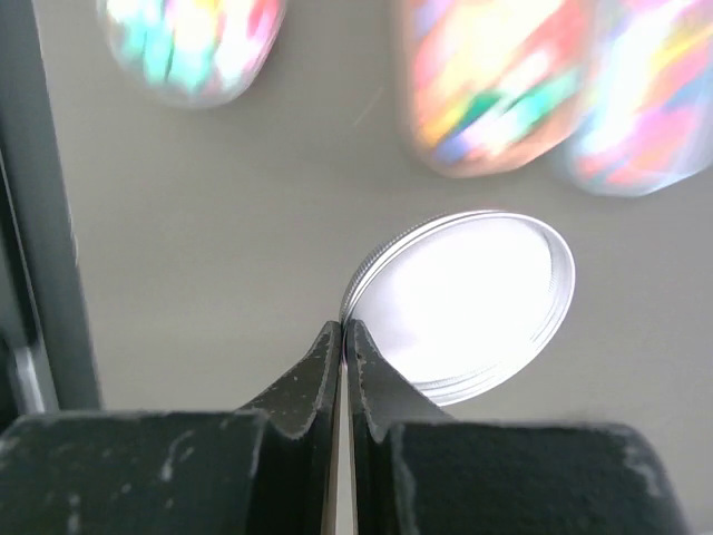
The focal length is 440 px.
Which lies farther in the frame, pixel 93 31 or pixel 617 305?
pixel 617 305

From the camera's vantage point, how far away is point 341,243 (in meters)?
0.336

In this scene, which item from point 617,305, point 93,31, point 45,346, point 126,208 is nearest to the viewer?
point 93,31

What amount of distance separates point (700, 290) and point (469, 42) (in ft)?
1.119

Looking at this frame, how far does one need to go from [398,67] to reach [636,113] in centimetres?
19.1

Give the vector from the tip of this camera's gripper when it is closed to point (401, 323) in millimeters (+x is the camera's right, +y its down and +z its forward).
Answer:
(21, 0, 19)

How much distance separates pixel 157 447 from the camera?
3.3 centimetres

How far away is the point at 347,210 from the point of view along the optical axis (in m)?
0.329

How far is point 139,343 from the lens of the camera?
33.0 centimetres

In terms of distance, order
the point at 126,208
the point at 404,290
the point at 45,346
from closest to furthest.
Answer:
the point at 404,290 < the point at 126,208 < the point at 45,346

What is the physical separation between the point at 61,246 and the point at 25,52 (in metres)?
0.121

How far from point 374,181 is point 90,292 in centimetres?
22.1

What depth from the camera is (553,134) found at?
308 mm

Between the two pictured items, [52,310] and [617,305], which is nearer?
[52,310]

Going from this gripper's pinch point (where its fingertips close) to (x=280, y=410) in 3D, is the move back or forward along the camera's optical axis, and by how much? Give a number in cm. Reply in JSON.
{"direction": "back", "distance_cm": 7.1}

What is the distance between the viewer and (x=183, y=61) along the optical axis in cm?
21.8

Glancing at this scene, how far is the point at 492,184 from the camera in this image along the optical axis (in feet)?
1.133

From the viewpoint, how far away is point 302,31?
283 millimetres

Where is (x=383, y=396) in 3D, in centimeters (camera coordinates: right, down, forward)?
(0.5, 2.5, 8.7)

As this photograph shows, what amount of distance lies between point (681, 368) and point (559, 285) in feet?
1.287

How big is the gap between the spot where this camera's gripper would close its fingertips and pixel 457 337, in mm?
58

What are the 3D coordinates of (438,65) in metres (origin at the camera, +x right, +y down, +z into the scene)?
(0.057, -0.143, 0.301)

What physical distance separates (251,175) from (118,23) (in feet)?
0.386

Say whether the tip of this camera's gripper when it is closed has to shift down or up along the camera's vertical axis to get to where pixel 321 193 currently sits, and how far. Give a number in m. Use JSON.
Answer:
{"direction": "up", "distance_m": 0.077}

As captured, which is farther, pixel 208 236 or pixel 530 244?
pixel 208 236

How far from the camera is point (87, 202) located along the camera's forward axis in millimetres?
290

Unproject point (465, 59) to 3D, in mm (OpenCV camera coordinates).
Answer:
(76, -147, 302)
